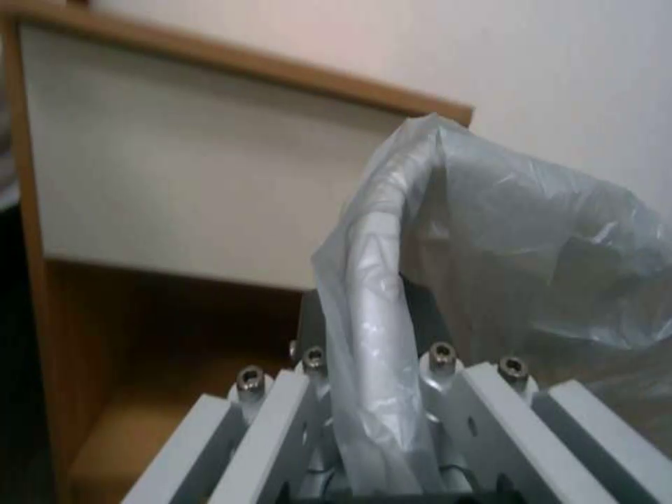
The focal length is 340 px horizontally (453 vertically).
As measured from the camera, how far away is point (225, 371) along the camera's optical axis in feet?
1.838

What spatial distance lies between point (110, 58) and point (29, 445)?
44.0 centimetres

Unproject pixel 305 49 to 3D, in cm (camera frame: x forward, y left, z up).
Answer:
(58.2, 5.3, 26.8)

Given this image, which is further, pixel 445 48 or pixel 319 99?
pixel 445 48

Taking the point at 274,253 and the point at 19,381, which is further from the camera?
the point at 19,381

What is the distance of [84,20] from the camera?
0.249 metres

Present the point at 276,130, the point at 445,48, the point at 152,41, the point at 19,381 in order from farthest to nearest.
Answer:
the point at 445,48, the point at 19,381, the point at 276,130, the point at 152,41

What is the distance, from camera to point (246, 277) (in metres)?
0.346

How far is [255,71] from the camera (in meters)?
0.279

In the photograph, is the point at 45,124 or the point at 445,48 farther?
the point at 445,48

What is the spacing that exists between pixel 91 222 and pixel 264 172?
6.41 inches

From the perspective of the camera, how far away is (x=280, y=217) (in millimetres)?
332

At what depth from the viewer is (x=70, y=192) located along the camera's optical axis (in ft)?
0.981

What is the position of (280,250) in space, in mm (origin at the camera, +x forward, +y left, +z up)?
(342, 56, 5)

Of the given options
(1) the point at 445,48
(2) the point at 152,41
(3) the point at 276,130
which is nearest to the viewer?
(2) the point at 152,41

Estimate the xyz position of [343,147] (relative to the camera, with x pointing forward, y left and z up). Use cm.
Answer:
(31.9, -0.7, 7.7)

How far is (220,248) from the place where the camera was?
0.333 meters

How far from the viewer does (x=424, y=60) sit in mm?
617

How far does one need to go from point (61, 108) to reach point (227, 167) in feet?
0.446

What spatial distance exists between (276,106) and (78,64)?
0.158 metres

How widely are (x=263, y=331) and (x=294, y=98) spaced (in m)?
0.429

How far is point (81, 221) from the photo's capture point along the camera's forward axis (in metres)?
0.308

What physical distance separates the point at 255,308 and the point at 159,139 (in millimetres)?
421
